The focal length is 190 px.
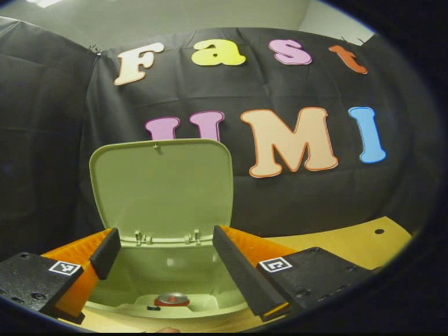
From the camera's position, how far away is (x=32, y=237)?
0.328 meters

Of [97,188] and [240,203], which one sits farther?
[240,203]

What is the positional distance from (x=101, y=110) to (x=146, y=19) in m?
0.893

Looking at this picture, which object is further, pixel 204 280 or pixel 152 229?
pixel 204 280

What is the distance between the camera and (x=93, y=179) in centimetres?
20.4

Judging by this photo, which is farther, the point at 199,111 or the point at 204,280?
the point at 199,111

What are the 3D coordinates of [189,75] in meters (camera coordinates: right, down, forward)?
(-0.120, -0.447, 0.680)

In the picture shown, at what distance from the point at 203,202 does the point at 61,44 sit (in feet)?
3.460

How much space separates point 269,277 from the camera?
0.073 meters

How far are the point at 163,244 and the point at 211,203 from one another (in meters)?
0.106

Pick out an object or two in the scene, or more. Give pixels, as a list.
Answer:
- pop can (172, 300)

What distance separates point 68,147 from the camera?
0.560 m

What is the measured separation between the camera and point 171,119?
2.155ft

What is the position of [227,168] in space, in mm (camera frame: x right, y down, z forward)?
(5, 1, 242)

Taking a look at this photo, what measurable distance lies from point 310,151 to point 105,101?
3.040 ft

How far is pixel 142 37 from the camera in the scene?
81.7 centimetres

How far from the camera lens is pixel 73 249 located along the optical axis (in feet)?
0.259

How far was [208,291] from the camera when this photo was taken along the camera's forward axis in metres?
0.291
